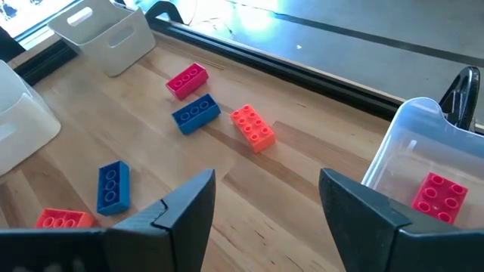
### Turn the image a quarter turn counterclockwise. Which of the blue block located at 200,112 or the red block located at 441,193 would then be further left? Return JSON.
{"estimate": "the blue block"}

### Imagine walking toward the camera from a point far beyond both objects along its line of sight. Which would you reach second, the blue block located at 200,112 or the red block located at 441,193? Return JSON.
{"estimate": "the red block"}

### If a scanner bar swept this photo starting at its right side, which would it pass over sooner, the red block located at 441,193 or the blue block located at 200,112? Return JSON.
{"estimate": "the red block"}

### Reading the scene left to right like a line of text, which comes first, the orange block located at 255,131 or the red block located at 441,193? Return JSON.
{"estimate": "the orange block"}

### If a photographer sorted just the red block located at 441,193 and the blue block located at 200,112 into near and far layers, would the red block located at 441,193 go in the background or the foreground? Return JSON.
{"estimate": "the foreground"}

